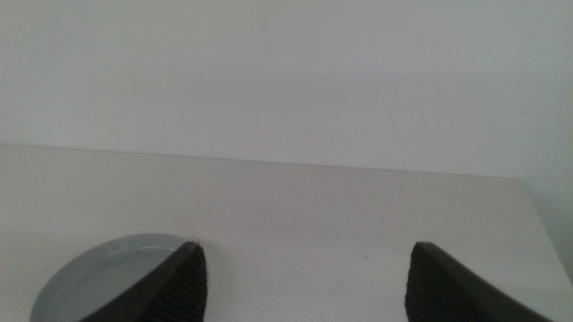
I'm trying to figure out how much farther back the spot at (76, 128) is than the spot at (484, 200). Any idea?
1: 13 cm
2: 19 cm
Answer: 2
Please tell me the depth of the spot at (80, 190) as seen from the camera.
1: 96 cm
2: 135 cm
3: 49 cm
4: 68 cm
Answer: 4
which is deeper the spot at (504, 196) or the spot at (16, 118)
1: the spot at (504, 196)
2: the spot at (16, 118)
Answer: 2
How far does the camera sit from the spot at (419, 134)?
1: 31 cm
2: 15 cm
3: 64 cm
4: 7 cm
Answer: 3
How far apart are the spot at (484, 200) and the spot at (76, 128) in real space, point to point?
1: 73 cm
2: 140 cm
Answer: 1
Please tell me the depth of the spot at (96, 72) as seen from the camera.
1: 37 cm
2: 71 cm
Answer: 2
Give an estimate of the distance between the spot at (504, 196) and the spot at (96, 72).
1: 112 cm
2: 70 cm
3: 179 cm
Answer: 2
